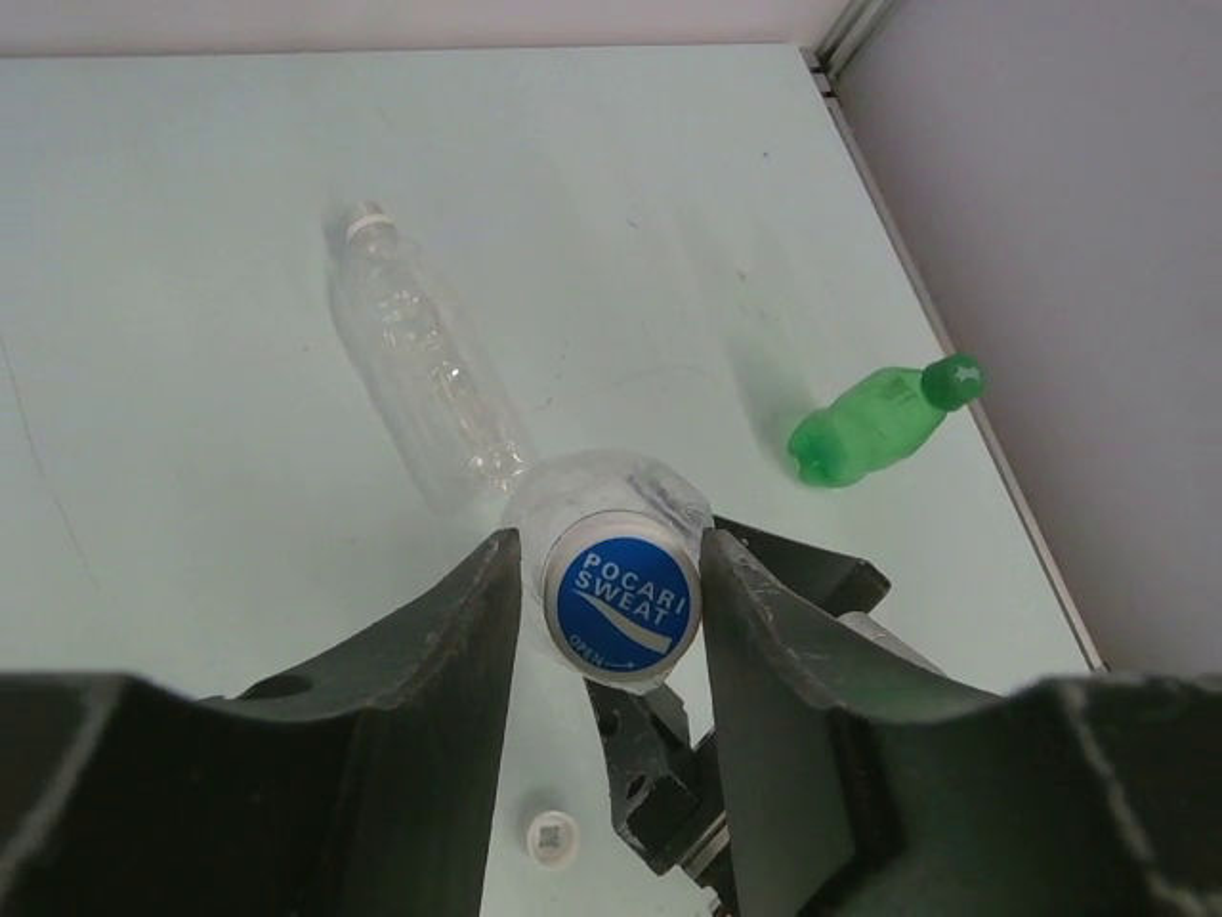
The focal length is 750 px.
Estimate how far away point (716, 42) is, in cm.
69.4
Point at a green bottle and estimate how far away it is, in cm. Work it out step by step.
Pixel: (884, 419)
Opposite edges: (863, 381), (911, 453)
Size in pixels = √((911 − 863)² + (453 − 381)²) = 87 px
Physical size ≈ 5.7 cm
Distance = focal length × physical size / size in pixels = 750 × 5.7 / 87 = 49.1 cm
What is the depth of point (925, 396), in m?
0.457
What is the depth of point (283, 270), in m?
0.490
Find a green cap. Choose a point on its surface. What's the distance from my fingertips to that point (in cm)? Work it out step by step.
Where the fingertips would meet: at (608, 552), depth ≈ 14.9 cm
Green cap: at (951, 381), depth ≈ 43.8 cm
Forward = object depth − fingertip depth = 43.8 − 14.9 = 28.9 cm
Right of the fingertips ≈ 19.9 cm
Down from the fingertips ≈ -6.7 cm
Distance = √(forward² + right² + down²) = √(28.9² + 19.9² + (-6.7)²) = 35.7 cm
